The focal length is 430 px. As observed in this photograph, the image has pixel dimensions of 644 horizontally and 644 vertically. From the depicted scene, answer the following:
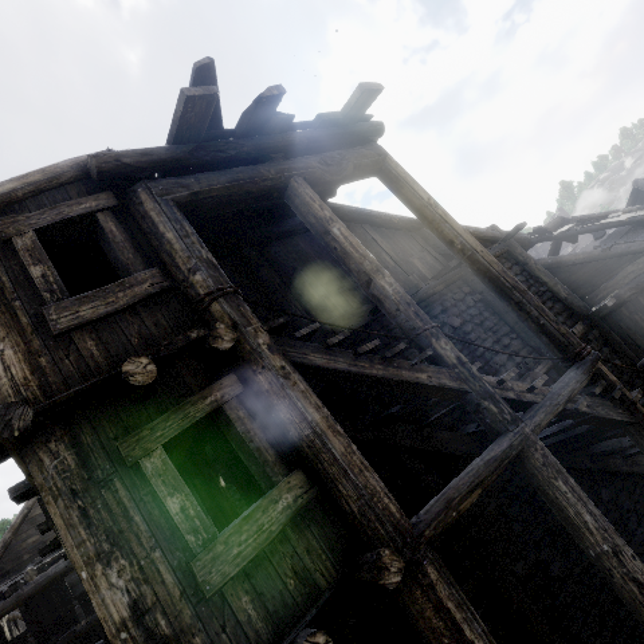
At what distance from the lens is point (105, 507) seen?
3434mm

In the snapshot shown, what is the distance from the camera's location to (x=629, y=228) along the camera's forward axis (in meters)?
14.6

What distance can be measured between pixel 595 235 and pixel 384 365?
45.3 ft

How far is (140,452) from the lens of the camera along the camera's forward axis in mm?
3754

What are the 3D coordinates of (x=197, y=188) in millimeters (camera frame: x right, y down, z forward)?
(-1632, -1737, 5644)

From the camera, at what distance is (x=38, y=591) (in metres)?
14.5

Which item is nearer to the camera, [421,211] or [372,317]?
[421,211]

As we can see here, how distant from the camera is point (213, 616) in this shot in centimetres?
330

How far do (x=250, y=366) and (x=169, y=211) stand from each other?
7.37ft

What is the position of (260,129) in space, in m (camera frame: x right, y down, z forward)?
(-0.91, -2.83, 6.47)

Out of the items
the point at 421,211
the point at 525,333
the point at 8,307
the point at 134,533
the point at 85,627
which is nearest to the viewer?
the point at 134,533

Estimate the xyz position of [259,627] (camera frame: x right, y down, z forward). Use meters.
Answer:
(-0.51, 2.51, 3.38)

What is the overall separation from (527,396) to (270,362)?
3640 mm

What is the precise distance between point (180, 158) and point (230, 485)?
10106 mm

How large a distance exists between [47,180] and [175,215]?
1514 mm

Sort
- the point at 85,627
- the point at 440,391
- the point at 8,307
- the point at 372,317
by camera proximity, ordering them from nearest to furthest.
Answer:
the point at 8,307 < the point at 440,391 < the point at 372,317 < the point at 85,627

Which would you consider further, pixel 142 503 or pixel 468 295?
pixel 468 295

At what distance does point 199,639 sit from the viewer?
3173mm

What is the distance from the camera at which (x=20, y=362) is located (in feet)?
12.5

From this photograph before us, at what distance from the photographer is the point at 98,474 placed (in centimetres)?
360

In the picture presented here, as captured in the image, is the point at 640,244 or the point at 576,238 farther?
the point at 576,238

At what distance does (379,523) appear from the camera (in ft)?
13.3

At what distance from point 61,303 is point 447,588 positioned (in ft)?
15.4
